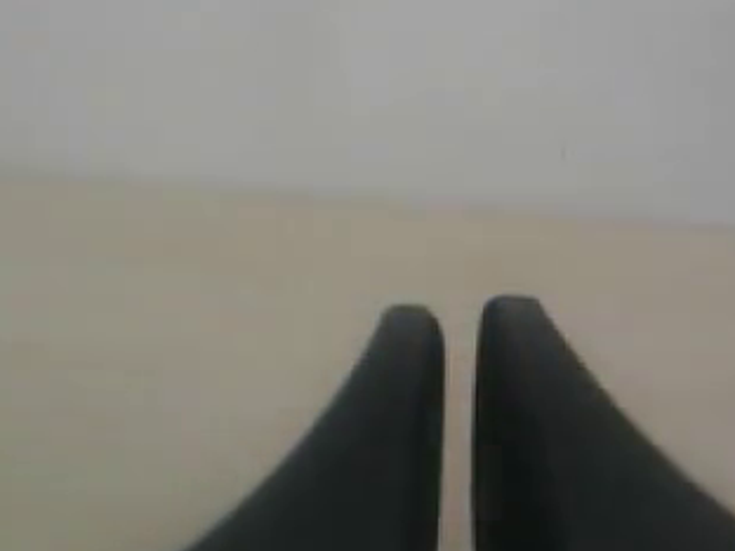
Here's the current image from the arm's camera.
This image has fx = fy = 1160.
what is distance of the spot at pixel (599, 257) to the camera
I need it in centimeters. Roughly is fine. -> Roughly 64 cm.
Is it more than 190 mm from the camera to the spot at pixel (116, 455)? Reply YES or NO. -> YES
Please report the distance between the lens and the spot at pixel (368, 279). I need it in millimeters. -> I'd estimate 600 mm.
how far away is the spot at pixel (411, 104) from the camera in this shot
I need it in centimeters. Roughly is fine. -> Maybe 65 cm.
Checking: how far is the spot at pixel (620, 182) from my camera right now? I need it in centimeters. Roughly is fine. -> 67 cm, roughly.
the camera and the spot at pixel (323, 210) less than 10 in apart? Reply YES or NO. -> NO
